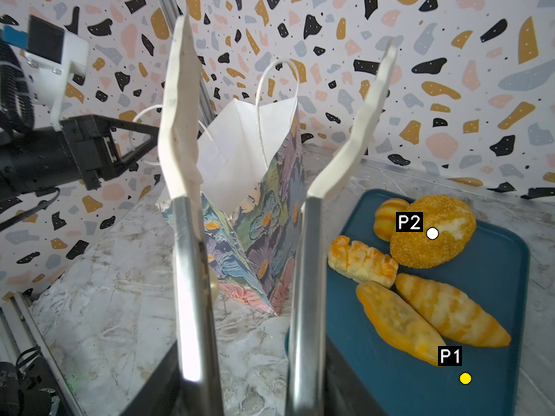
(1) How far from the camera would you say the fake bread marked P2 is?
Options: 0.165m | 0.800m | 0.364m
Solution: 0.364m
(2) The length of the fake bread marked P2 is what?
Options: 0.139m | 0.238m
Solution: 0.139m
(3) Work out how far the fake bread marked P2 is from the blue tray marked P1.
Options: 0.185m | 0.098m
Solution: 0.185m
